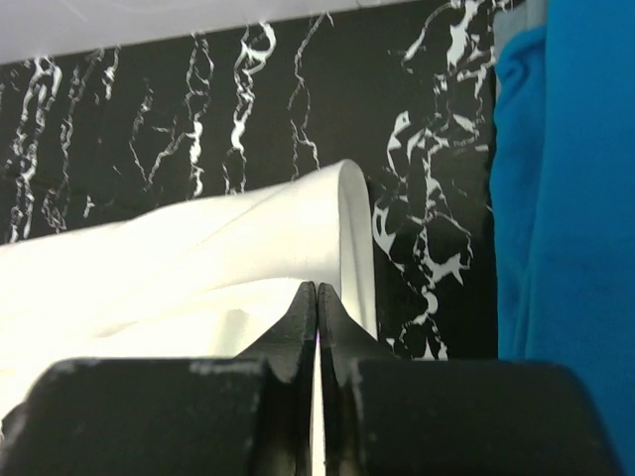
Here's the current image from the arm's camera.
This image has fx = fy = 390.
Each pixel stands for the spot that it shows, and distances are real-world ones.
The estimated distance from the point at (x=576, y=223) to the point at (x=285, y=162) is 0.165 meters.
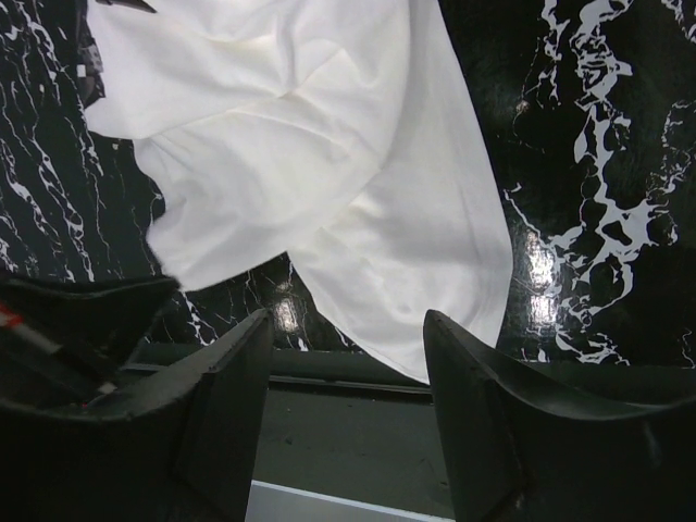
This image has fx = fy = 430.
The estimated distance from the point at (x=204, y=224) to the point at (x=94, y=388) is 0.135 meters.
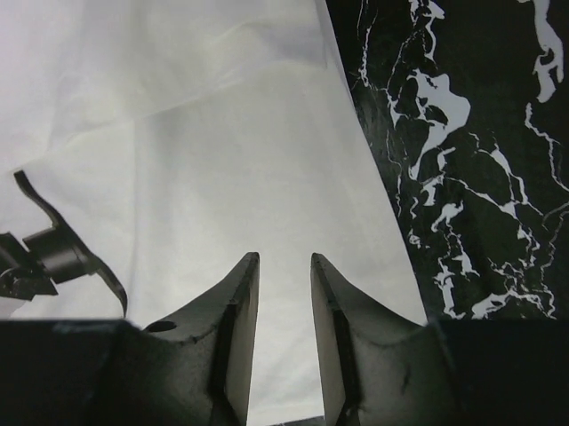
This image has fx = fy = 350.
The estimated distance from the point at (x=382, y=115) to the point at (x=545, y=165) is 0.096 meters.
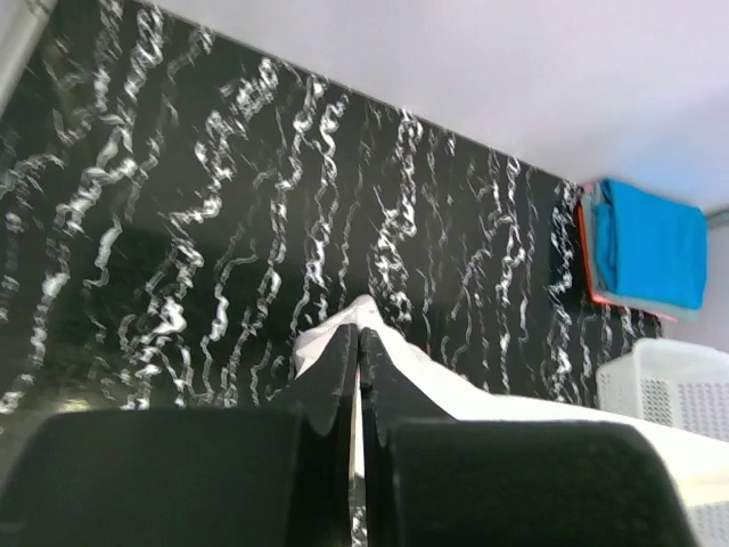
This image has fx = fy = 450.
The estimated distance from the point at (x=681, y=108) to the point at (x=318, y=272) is 0.581 meters.
